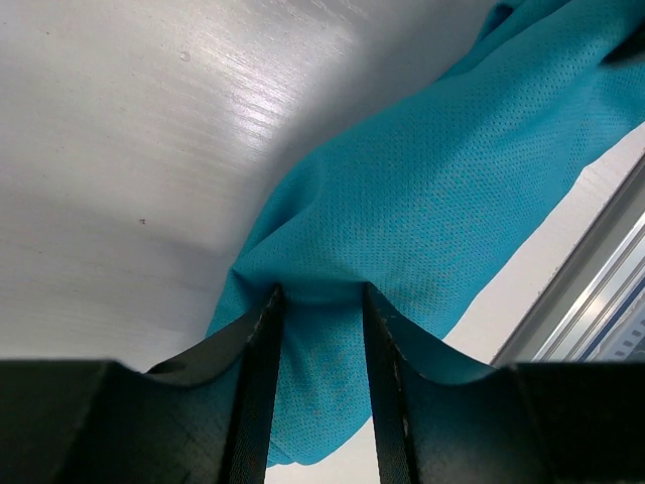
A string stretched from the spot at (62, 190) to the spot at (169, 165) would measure 31 millimeters.
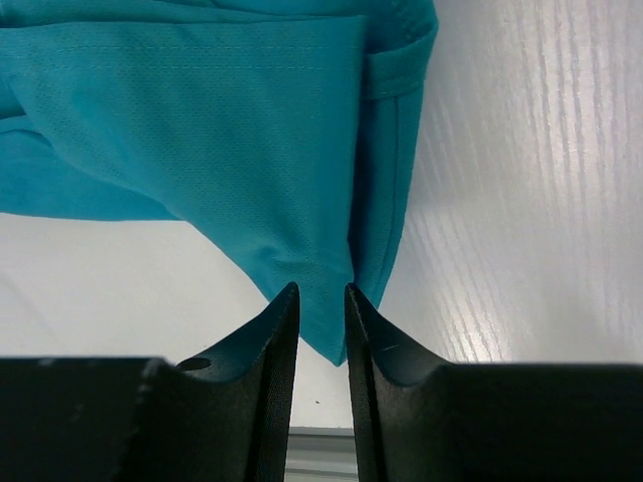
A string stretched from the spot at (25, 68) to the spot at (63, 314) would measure 206 millimeters.
